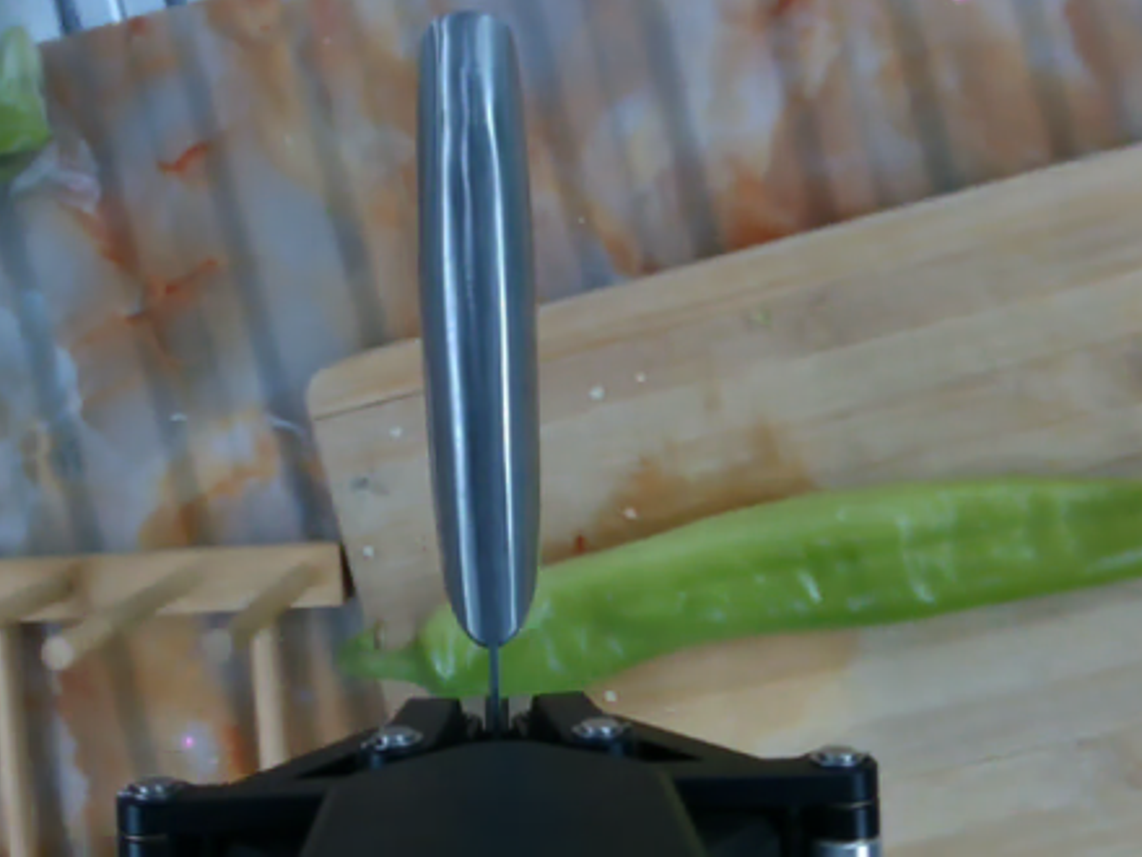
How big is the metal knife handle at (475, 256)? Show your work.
True size ≈ 8.5 cm
Opposite edges: (466, 13), (491, 644)
Size in pixels = √((491 − 466)² + (644 − 13)²) = 631 px
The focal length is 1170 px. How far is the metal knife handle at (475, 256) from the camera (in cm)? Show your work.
Depth = focal length × true size / size in pixels = 1170 × 8.5 / 631 = 15.8 cm
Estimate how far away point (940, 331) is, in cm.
38.1
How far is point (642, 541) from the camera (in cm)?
37.6
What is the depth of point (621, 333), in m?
0.391
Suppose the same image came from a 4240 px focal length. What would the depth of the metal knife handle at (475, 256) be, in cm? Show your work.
Depth = focal length × true size / size in pixels = 4240 × 8.5 / 631 = 57.1 cm
